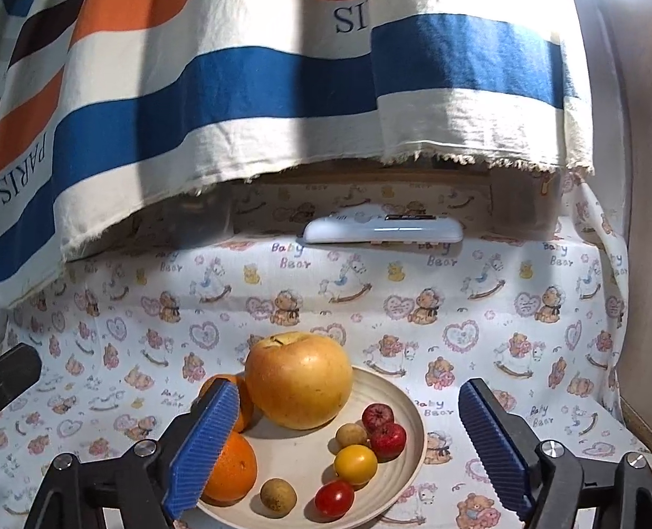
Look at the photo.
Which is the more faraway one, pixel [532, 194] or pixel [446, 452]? pixel [532, 194]
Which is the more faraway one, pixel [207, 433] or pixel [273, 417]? pixel [273, 417]
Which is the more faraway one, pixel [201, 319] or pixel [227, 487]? pixel [201, 319]
